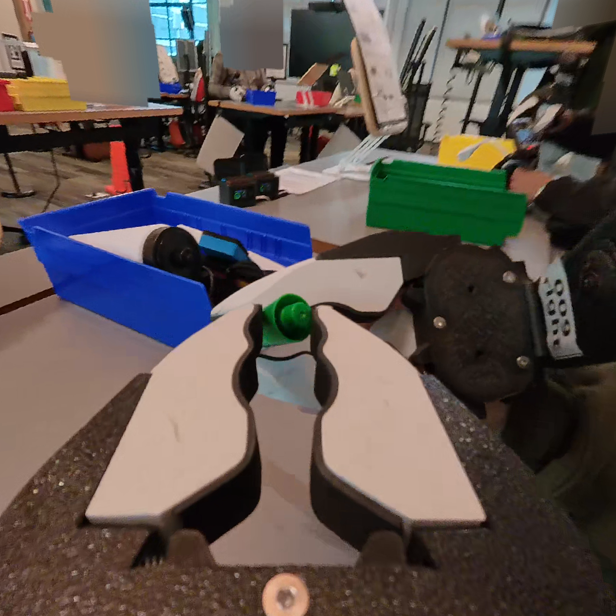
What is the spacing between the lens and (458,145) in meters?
1.352

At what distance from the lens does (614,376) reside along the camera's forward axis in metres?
0.216

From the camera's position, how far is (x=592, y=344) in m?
0.137

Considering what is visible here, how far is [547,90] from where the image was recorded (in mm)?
1284

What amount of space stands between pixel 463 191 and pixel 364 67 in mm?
529

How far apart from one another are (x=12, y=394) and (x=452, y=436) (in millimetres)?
403

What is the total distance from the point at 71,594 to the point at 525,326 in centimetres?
18.9

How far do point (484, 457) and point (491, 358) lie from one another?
113 mm

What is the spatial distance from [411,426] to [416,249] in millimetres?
124

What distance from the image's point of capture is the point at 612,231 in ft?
0.389

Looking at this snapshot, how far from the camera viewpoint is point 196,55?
458.9 centimetres

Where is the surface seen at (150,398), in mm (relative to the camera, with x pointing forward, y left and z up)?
(82, 36, -21)

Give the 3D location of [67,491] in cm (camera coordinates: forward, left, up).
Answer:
(6.1, 4.2, -3.2)

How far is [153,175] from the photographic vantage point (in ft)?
13.336

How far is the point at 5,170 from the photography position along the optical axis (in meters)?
3.644

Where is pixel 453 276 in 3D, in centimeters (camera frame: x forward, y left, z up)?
(18.1, -6.7, 1.3)

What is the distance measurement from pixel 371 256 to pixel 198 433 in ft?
0.426

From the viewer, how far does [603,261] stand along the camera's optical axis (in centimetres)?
12.0
